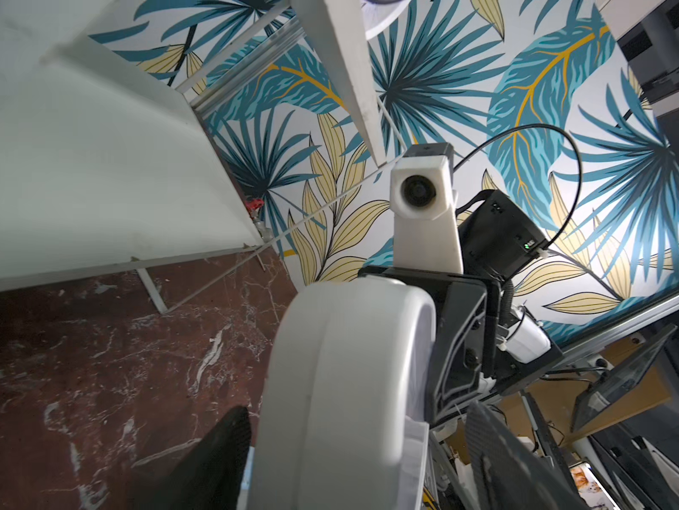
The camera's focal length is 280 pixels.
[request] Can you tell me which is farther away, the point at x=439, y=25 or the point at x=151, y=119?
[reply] the point at x=439, y=25
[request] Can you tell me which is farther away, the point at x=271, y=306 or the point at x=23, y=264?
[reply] the point at x=271, y=306
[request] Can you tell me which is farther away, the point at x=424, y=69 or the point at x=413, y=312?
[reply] the point at x=424, y=69
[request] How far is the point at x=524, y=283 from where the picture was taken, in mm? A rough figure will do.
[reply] around 706 millimeters
